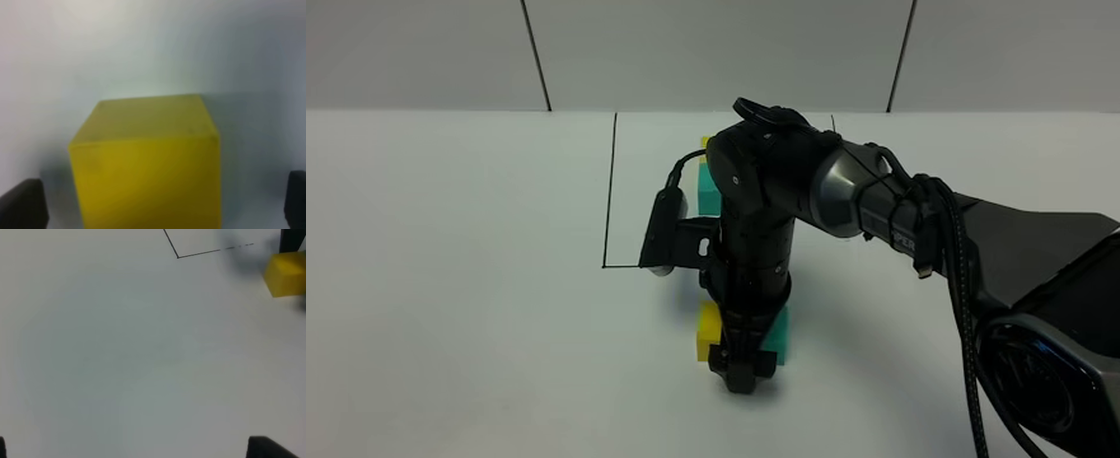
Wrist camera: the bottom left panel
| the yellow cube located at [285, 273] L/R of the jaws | Right |
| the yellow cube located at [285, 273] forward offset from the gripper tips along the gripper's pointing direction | 15 in |
